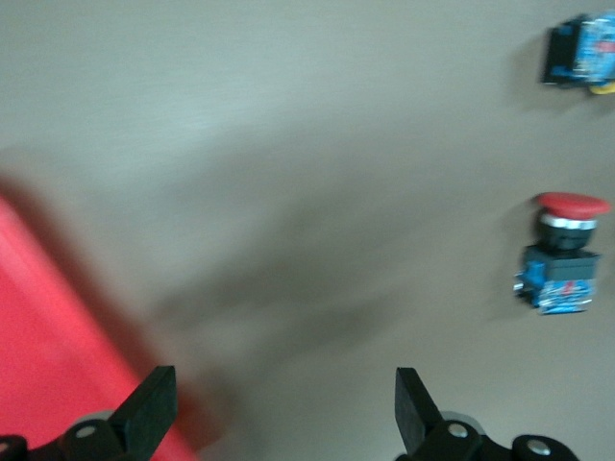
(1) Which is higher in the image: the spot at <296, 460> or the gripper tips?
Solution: the gripper tips
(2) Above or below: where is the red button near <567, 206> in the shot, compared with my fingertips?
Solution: above
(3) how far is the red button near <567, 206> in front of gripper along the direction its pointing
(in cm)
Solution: roughly 7.6cm
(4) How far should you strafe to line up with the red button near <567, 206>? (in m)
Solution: right by 0.172m
